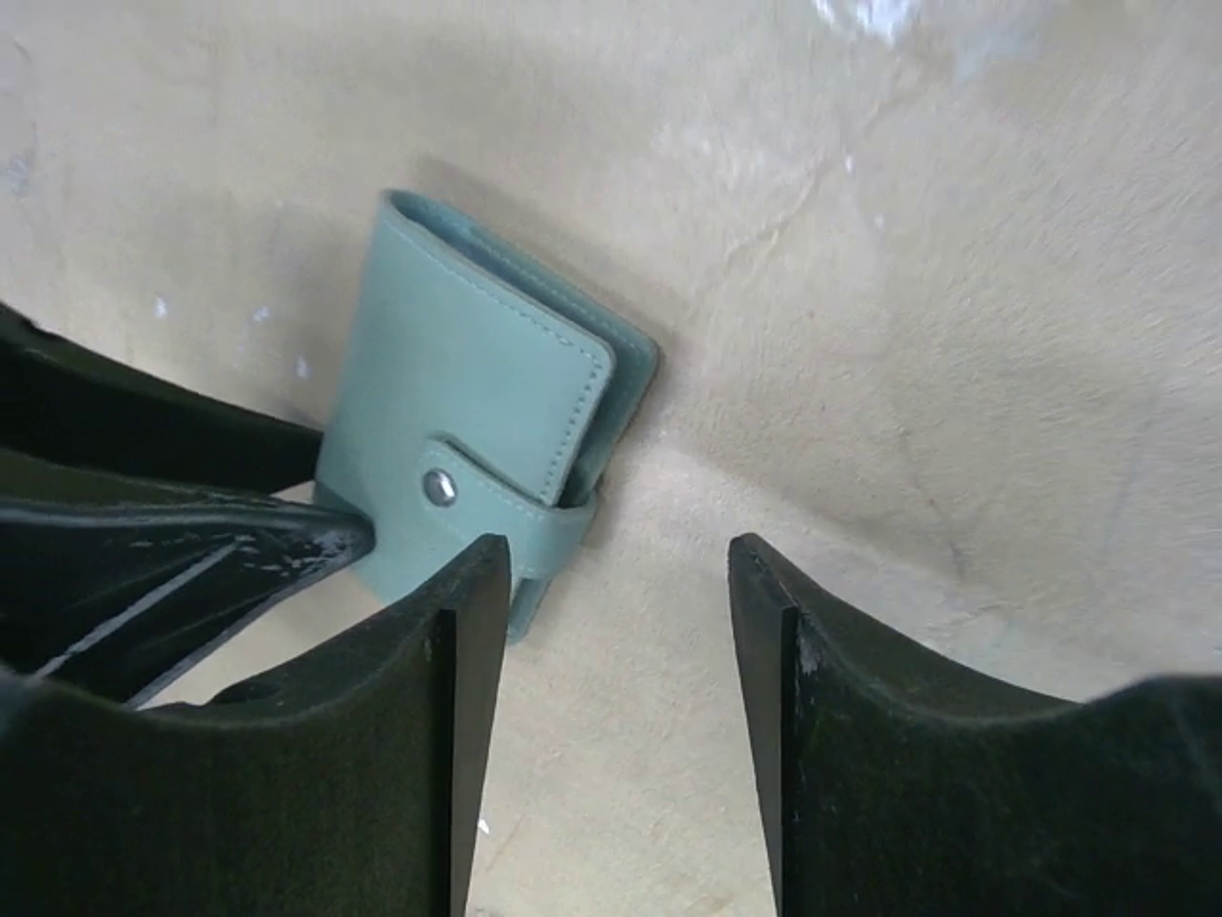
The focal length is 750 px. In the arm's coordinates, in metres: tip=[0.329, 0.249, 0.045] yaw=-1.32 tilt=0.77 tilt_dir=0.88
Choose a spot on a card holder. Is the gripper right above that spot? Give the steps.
Card holder: at (493, 386)
Going straight down, the gripper lands at: (690, 498)
Gap right in the picture: about -0.038 m
Gap up in the picture: about 0.027 m
Picture right, in the arm's axes = (cos(yaw), sin(yaw)) = (cos(-1.32), sin(-1.32)) = (0.248, -0.969)
Picture up, in the arm's axes = (-sin(yaw), cos(yaw)) = (0.969, 0.248)
Move = gap right * picture right + gap up * picture up = -0.038 * (0.248, -0.969) + 0.027 * (0.969, 0.248) = (0.017, 0.044) m
New position = tip + move = (0.329, 0.249) + (0.017, 0.044) = (0.346, 0.293) m
Distance to move = sqrt(0.017^2 + 0.044^2) = 0.047 m
Lined up (within 0.02 m)? 0.047 >= 0.02, so no
